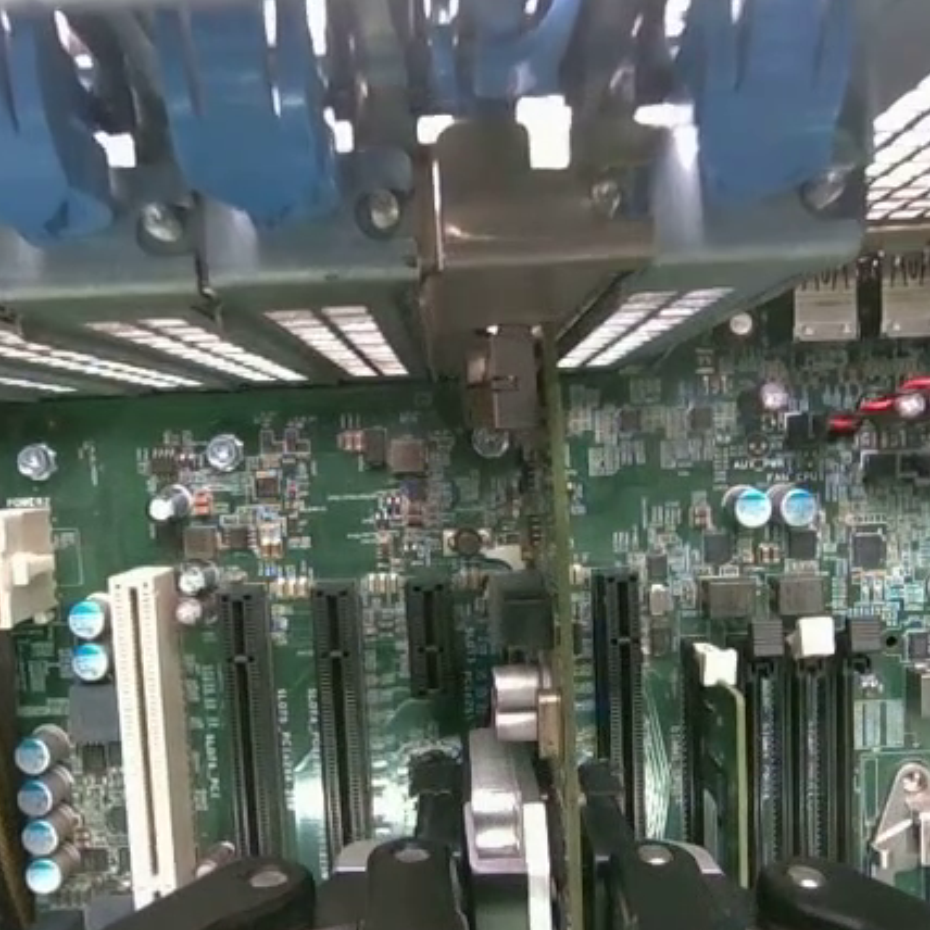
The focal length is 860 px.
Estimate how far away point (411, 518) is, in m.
0.189
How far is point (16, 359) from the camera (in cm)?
12.0
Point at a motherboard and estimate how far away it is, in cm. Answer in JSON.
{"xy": [316, 498], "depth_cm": 18.8}
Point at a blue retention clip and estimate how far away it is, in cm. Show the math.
Location: (240, 94)
Opposite edges: (169, 126), (318, 96)
Size in the image = √((318 − 169)² + (126 − 96)²) = 152 px
True size ≈ 1.2 cm
Distance from the camera = focal length × true size ÷ size in the image = 860 × 1.2 ÷ 152 = 6.8 cm
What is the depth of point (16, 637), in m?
0.190
